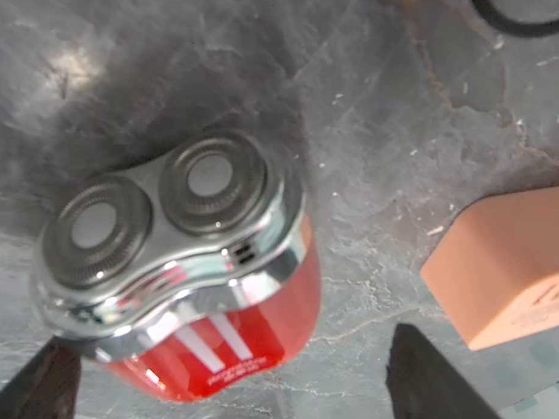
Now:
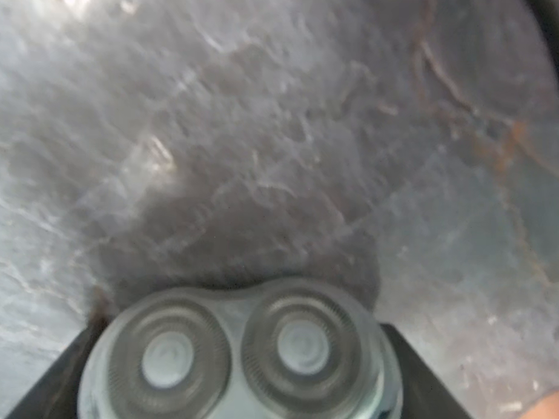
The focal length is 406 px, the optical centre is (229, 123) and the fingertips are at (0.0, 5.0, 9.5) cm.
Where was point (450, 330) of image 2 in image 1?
[382, 168]
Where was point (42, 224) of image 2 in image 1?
[5, 123]
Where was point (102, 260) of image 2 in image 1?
[70, 152]
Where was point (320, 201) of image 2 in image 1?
[263, 58]
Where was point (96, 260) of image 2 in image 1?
[65, 153]
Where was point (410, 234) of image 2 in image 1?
[342, 79]
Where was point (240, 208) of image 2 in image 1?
[194, 76]
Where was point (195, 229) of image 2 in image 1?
[156, 104]
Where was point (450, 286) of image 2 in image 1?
[378, 126]
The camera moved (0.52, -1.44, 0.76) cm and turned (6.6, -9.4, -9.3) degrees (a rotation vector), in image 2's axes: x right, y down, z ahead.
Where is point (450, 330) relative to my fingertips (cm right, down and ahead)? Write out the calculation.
In image 1: (382, 168)
Lens distortion: small, but non-square pixels can throw off triangulation
Depth: about 10.3 cm
Right of the camera: about 5.6 cm
Down from the camera: about 4.9 cm
Offset = (right, down, depth) - fingertips = (5.6, 4.9, 10.3) - (0.0, 5.0, 9.5) = (5.6, -0.1, 0.8) cm
Would closing now pinch that exact spot? no
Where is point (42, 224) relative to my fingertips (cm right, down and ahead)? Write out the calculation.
In image 1: (5, 123)
Lens distortion: small
With the camera's turn undone = (5, 123) rotated by (-6.6, 9.4, 9.3) degrees = (84, 140)
Parallax in y = 140 - 224 = -84 px
Pixels from centre = 140 - 123 = 17 px
Depth = (focal length * move down - pixels from centre * move ahead) / parallax = (406 * (-1.44) - 17 * 0.76) / (-84) = (-584.64 - 12.92) / (-84) = -597.56 / (-84) = 7.1 cm
Right of the camera = (x - centre x) * depth / focal length = (42 - 229) * 7.1 / 406 = -3.3 cm
Down from the camera = (y - centre y) * depth / focal length = (224 - 123) * 7.1 / 406 = 1.8 cm
Offset = (right, down, depth) - fingertips = (-3.3, 1.8, 7.1) - (0.0, 5.0, 9.5) = (-3.3, -3.2, -2.4) cm
Would closing now pinch that exact spot? no
